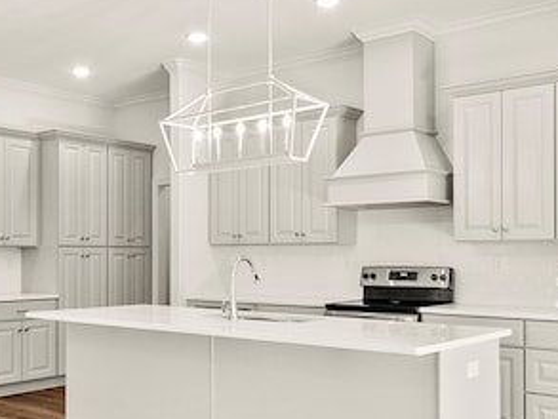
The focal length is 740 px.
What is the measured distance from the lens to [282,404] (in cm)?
367

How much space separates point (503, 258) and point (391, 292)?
2.81ft

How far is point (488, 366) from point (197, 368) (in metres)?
1.52

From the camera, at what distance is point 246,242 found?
256 inches

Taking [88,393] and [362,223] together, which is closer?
[88,393]

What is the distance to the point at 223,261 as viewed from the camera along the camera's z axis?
22.8ft

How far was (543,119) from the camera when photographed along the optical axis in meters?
4.98

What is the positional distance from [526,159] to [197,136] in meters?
2.30

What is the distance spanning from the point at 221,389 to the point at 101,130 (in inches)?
186

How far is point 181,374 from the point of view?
4.10 m

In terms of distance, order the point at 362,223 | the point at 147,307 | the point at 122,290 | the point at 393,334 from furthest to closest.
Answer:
the point at 122,290, the point at 362,223, the point at 147,307, the point at 393,334

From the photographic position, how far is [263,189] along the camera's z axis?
6452mm

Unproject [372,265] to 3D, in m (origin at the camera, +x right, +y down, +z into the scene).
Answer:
(0.74, 0.46, 6.00)

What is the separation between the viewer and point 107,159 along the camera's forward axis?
725cm

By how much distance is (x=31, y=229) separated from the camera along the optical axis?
6877 millimetres

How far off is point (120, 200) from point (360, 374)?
4.49 meters

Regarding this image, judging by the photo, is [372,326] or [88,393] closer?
[372,326]

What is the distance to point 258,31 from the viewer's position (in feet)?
18.7

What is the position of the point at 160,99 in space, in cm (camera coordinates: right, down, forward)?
(-125, -115, 772)

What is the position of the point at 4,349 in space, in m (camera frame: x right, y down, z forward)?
(-2.42, 1.23, 6.27)

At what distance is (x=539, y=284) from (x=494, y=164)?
2.95 feet

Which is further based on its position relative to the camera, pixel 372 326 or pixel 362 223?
pixel 362 223

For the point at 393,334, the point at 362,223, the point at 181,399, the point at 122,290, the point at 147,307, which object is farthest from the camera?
the point at 122,290
